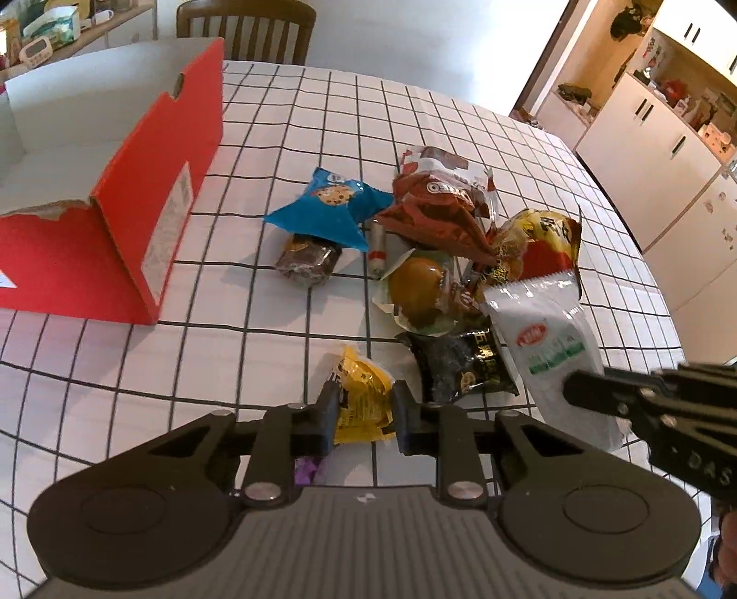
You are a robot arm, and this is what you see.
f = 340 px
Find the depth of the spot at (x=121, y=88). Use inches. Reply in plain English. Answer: The camera is separated from the spot at (x=121, y=88) by 8.2 in.
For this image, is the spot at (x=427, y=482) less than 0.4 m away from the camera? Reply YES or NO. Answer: YES
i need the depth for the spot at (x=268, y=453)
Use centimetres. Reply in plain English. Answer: The spot at (x=268, y=453) is at a depth of 7.2 cm.
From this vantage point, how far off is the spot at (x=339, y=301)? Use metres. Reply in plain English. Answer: The range from the camera to the spot at (x=339, y=301) is 0.221 m.
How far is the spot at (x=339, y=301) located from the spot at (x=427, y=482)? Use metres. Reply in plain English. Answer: The straight-line distance between the spot at (x=339, y=301) and the spot at (x=427, y=482) is 0.124 m.
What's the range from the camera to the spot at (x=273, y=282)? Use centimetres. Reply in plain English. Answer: The spot at (x=273, y=282) lies at roughly 21.6 cm from the camera.
